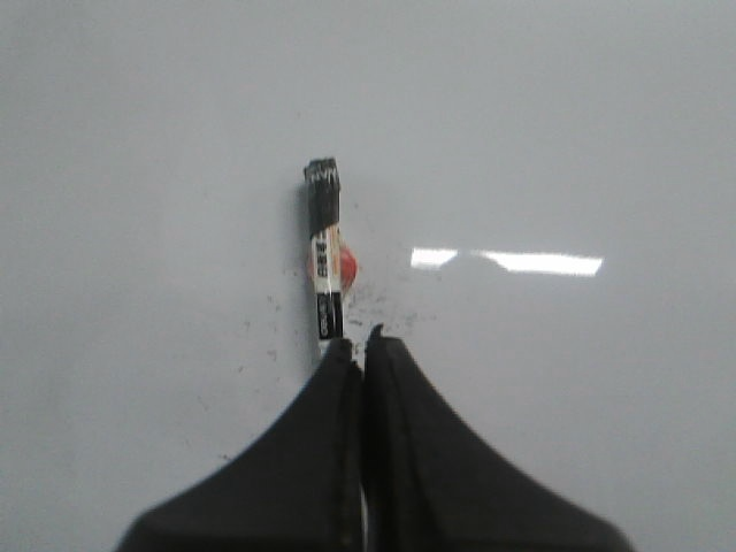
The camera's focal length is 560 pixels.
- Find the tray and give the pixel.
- I can't spot any tray.
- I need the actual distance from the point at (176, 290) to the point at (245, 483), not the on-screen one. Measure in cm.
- It's about 29.8 centimeters.
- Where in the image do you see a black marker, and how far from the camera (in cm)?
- (323, 259), 32.1 centimeters
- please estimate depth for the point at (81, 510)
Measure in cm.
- It's about 33.8 centimeters away.
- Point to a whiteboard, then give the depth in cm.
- (574, 115), 35.4 centimeters
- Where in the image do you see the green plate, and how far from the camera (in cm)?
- This photo doesn't show any green plate.
